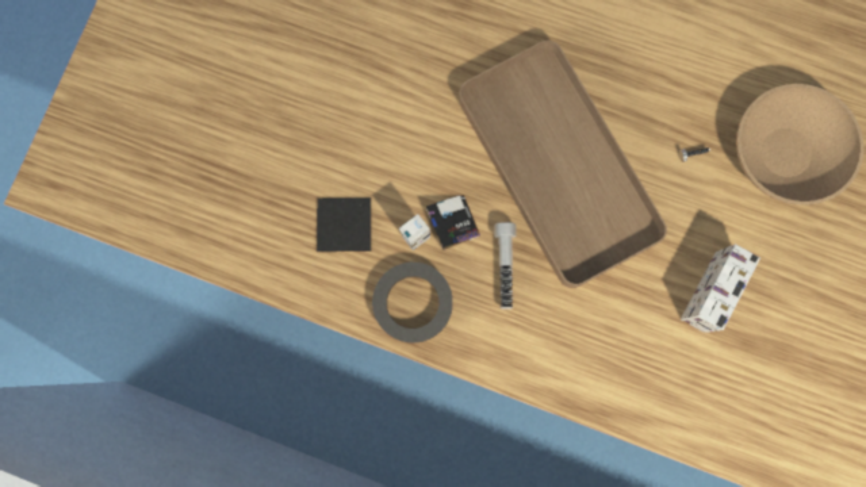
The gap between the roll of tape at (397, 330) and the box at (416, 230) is 2.0 cm.
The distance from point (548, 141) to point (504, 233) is 16.2 cm.
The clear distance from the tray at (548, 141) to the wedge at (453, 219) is 6.1 cm.
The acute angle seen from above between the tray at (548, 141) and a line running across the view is 62°.
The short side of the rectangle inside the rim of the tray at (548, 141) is 16.2 cm.
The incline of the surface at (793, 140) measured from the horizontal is 0°.
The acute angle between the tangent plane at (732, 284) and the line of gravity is 90°.
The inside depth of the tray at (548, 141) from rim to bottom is 3.2 cm.
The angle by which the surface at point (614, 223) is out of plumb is 90°.
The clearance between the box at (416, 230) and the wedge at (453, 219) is 1.0 cm.
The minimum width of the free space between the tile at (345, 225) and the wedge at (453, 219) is 8.2 cm.
